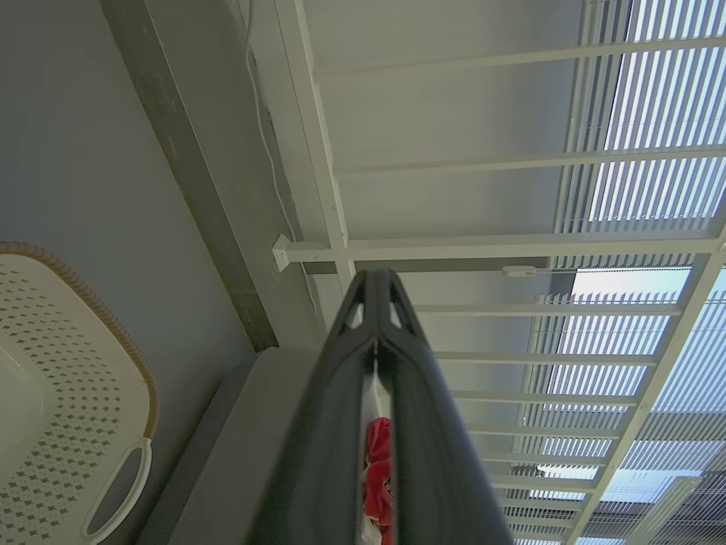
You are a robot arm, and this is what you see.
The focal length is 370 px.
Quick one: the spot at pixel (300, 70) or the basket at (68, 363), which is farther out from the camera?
The spot at pixel (300, 70)
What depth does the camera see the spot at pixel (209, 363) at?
Roughly 78.7 cm
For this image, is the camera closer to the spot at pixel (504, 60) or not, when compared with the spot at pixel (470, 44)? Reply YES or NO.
YES
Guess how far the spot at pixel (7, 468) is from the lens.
Roughly 39.7 cm
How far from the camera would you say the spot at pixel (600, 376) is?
Roughly 114.8 cm
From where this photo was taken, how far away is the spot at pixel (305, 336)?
Roughly 113.2 cm
